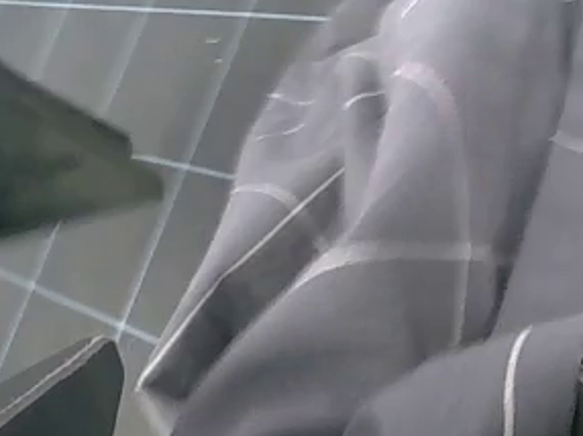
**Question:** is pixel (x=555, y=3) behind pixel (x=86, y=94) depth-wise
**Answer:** No.

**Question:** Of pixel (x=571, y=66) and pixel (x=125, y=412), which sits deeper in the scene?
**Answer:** Pixel (x=125, y=412).

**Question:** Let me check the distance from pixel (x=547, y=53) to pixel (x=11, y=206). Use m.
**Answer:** 0.201 m.

